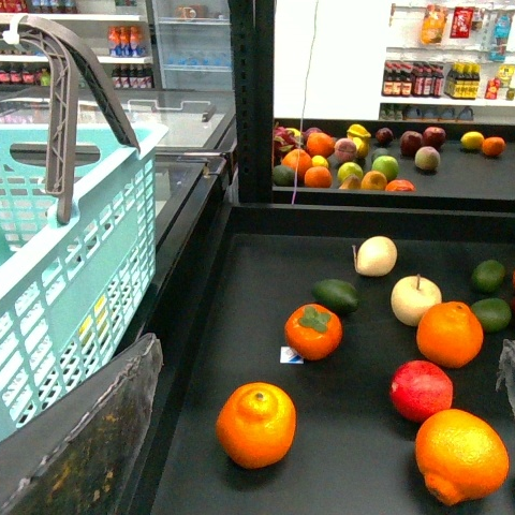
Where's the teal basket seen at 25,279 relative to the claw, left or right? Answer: Left.
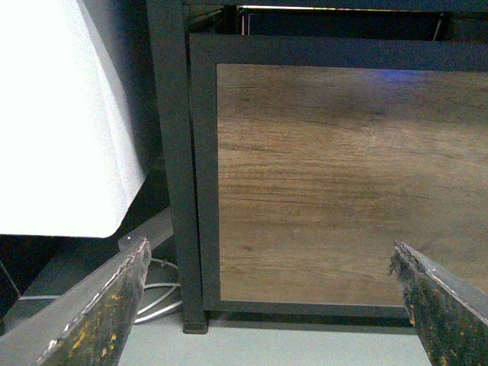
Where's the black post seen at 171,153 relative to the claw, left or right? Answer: Left.
